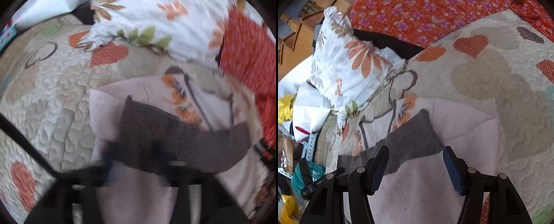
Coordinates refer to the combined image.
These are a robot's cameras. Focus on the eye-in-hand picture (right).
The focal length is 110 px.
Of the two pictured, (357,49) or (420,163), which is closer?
(420,163)

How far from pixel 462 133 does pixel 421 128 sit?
66 millimetres

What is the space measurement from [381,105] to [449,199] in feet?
0.923

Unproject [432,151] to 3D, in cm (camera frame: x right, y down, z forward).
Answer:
(2.2, 5.4, 14.7)

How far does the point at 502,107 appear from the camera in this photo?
0.399 feet

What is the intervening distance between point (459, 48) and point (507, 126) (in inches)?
7.61

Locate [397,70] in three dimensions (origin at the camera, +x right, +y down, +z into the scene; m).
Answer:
(-0.055, -0.123, 0.317)

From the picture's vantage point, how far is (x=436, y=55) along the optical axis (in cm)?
25.2

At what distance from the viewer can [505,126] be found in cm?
11.1

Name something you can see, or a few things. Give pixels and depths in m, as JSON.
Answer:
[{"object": "quilt", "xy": [481, 79], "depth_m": 0.156}, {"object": "small pale garment", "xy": [463, 124], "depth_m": 0.146}, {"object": "grey ribbed cuff", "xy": [409, 136], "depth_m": 0.179}]

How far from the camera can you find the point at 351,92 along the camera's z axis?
0.354 m

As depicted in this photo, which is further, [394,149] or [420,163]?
[394,149]

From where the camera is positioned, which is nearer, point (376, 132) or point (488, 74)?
point (488, 74)

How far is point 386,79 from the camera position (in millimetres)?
335

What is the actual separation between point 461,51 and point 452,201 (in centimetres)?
27.0

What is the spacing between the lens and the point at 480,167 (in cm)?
10.3

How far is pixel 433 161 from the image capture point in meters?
0.139

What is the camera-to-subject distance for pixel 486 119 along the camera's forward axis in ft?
0.436
